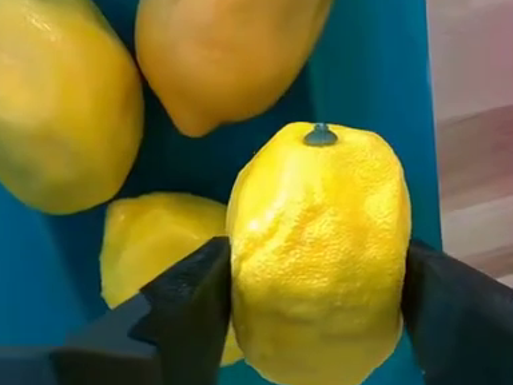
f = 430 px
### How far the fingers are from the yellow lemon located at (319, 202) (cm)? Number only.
2.6

